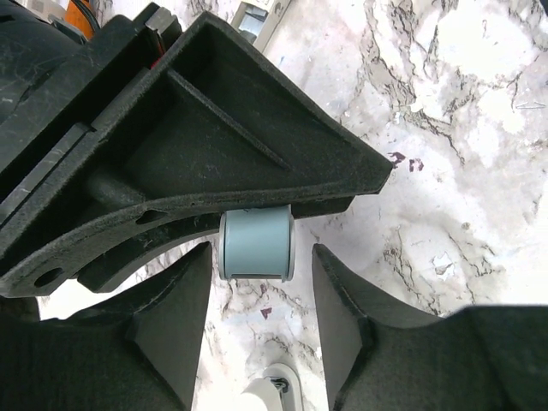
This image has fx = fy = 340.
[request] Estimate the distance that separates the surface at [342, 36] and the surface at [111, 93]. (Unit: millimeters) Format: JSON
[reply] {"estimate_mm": 175}
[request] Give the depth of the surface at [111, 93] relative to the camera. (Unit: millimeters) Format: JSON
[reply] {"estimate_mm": 105}
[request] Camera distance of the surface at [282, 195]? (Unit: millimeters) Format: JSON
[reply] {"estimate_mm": 109}
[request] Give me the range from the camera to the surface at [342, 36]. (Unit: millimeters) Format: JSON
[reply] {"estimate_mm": 226}
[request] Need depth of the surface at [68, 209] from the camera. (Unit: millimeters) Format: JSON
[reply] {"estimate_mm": 94}
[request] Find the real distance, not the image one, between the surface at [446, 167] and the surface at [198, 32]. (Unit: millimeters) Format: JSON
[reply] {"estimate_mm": 154}
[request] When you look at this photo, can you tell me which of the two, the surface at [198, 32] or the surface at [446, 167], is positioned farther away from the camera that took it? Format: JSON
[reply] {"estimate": "surface at [446, 167]"}
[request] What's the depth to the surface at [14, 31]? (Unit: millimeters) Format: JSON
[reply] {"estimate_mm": 109}
